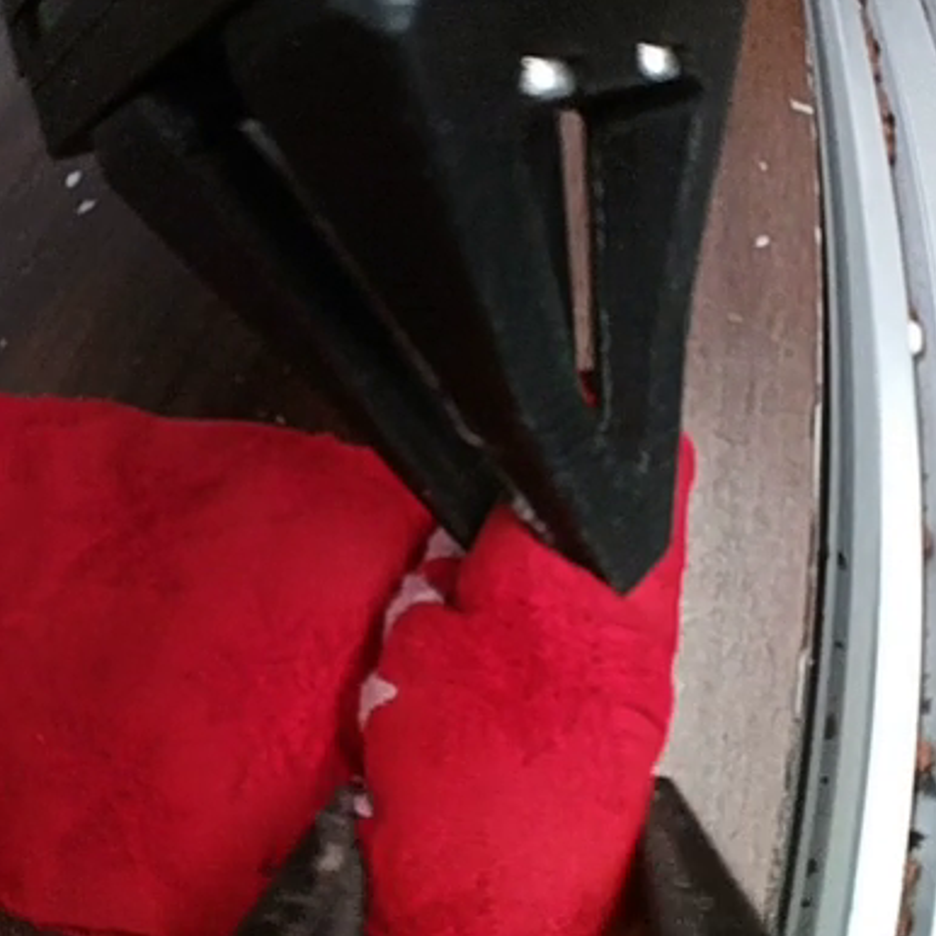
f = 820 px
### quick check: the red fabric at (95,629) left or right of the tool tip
left

